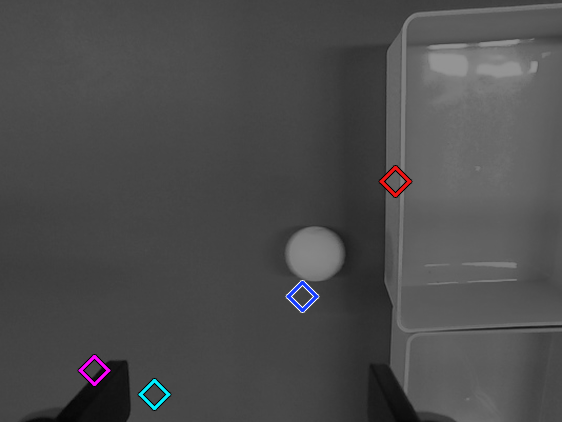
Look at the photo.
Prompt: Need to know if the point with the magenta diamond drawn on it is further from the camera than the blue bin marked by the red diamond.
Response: Yes.

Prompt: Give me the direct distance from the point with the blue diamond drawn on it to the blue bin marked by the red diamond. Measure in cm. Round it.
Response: 20

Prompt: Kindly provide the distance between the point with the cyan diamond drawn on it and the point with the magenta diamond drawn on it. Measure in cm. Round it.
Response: 9

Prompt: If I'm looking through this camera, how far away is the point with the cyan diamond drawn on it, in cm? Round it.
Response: 57

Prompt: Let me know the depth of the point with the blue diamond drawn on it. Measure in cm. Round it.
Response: 54

